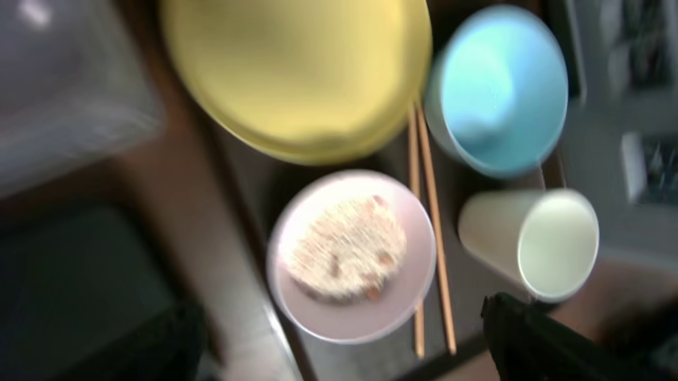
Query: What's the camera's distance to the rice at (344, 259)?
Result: Maybe 28.1 cm.
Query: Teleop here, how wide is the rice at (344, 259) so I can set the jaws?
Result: About 8.0 cm.
